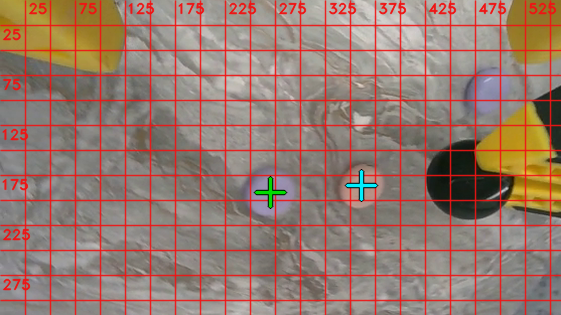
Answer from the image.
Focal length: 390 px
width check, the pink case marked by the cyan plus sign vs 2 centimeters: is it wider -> yes
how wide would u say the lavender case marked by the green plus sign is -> ~4.8 centimeters
